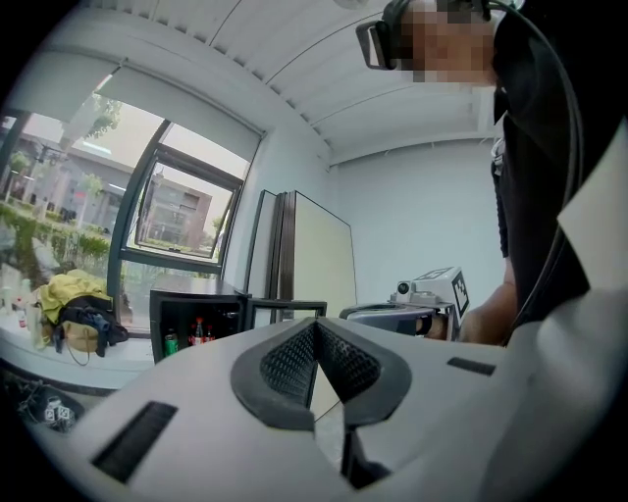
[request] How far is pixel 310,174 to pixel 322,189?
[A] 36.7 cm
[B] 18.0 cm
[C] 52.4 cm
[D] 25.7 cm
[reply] D
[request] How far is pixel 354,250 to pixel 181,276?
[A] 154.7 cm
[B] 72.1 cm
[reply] A
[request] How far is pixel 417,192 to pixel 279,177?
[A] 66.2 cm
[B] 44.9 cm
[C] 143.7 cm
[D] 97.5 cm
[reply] C
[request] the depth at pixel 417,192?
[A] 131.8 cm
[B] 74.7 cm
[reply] A
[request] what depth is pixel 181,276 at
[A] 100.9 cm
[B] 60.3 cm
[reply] B
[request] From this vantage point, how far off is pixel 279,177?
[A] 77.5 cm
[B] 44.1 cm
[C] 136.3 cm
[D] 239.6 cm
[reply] C
